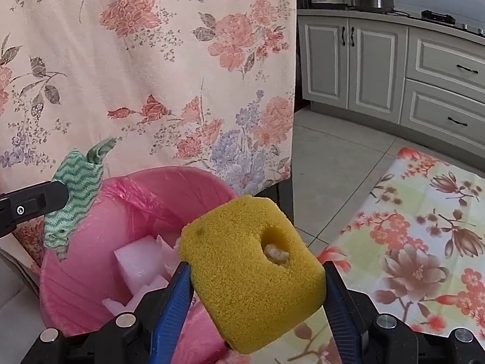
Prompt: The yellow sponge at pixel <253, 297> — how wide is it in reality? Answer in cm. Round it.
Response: I'd say 5 cm.

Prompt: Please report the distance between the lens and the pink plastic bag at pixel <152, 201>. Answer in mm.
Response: The camera is 351 mm from the pink plastic bag at pixel <152, 201>.

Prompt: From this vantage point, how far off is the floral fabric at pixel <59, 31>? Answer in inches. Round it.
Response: I'd say 9 in.

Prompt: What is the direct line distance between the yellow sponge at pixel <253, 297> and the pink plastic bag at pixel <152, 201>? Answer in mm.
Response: Somewhere around 286 mm.

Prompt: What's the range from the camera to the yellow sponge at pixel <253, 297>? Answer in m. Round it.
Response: Close to 0.10 m.

